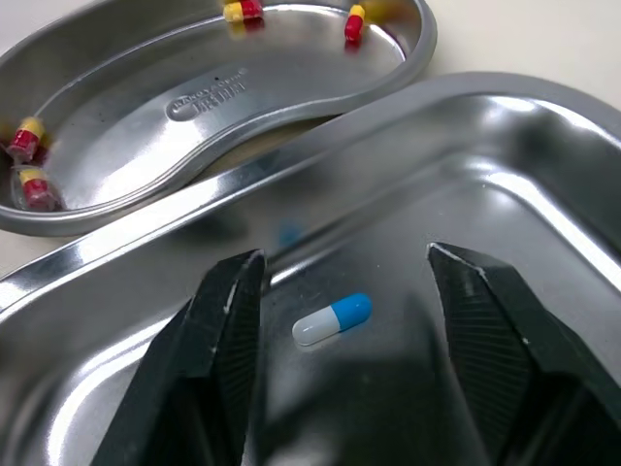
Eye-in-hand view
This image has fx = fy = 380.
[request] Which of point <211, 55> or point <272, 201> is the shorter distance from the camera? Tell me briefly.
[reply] Looks like point <272, 201>.
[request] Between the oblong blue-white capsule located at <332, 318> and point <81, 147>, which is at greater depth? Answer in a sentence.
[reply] Point <81, 147>, it's more distant.
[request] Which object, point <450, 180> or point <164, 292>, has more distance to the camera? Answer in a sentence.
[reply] That would be point <450, 180>.
